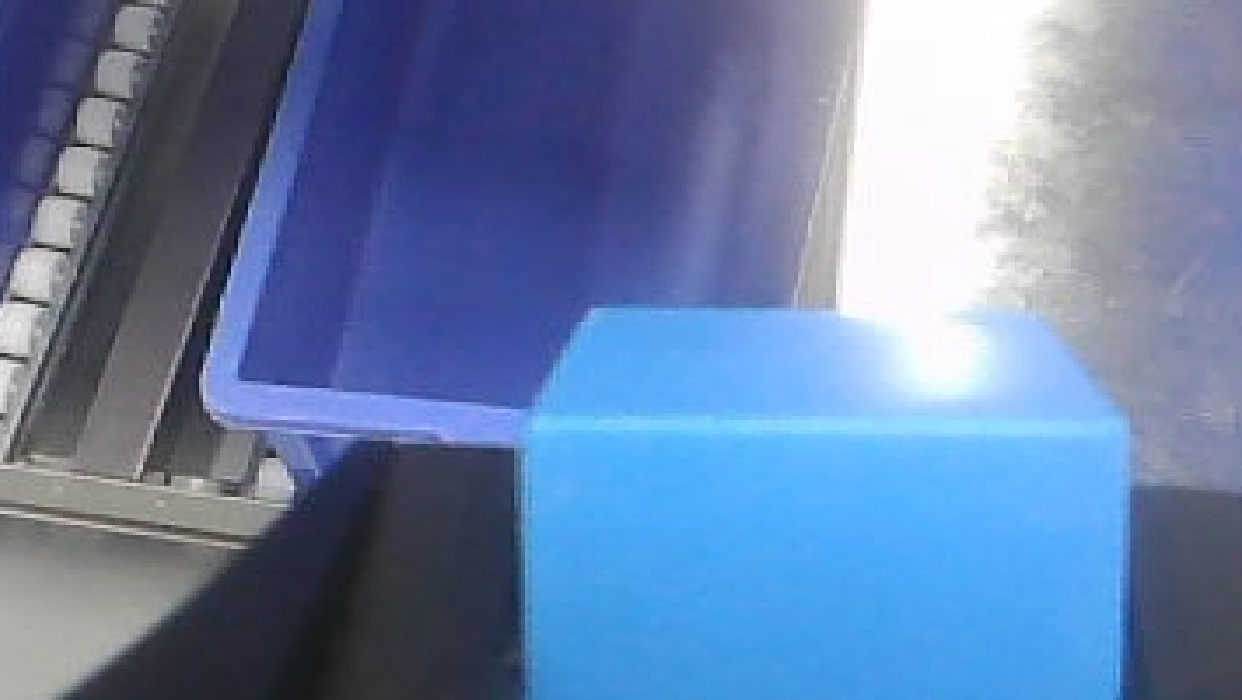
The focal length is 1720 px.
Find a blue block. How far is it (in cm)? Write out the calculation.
Pixel: (823, 540)
Endpoints: (526, 651), (1121, 651)
Size in pixels = 1121 - 526 = 595 px
Real size ≈ 3.3 cm
Depth = focal length * real size / size in pixels = 1720 * 3.3 / 595 = 9.5 cm
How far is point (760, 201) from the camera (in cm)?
106.9
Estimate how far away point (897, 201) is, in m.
0.41
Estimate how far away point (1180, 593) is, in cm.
10.5
